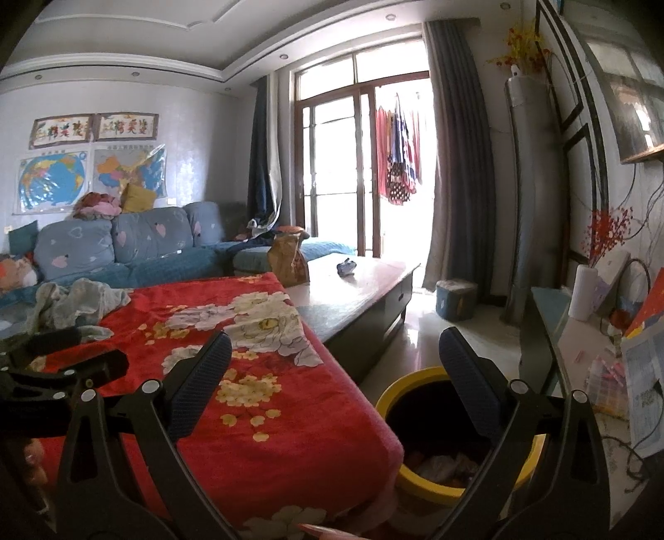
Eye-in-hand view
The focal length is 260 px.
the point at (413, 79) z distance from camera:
200 cm
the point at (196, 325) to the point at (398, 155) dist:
277 cm
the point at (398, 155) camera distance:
265 cm
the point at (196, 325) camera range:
46 cm
